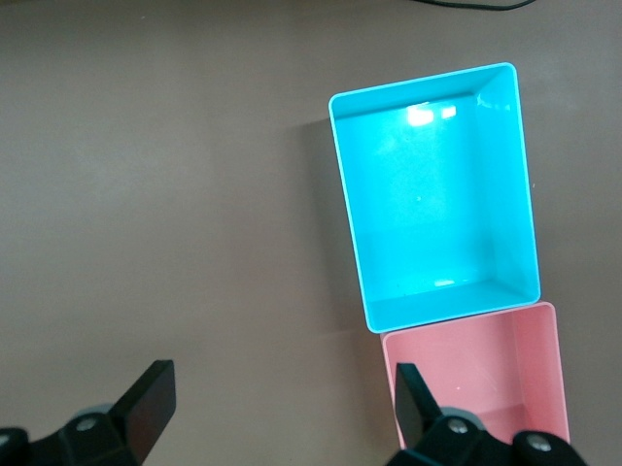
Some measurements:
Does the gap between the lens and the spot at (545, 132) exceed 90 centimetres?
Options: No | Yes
No
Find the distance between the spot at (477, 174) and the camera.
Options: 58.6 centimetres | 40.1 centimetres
58.6 centimetres
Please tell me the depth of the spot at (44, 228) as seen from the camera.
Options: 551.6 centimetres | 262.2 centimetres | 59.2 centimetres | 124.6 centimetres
59.2 centimetres
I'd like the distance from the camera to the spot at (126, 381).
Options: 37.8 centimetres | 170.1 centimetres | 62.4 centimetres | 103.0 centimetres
62.4 centimetres
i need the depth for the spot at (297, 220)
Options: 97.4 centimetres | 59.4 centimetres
59.4 centimetres
